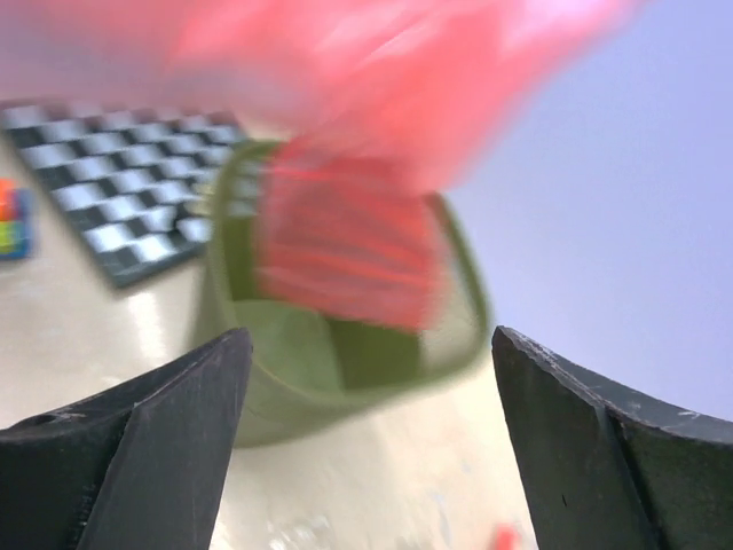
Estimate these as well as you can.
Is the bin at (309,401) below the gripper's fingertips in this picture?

yep

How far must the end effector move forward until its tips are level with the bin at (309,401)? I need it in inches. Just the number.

2.2

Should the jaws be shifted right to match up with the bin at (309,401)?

nope

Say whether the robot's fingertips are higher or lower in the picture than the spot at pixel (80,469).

higher

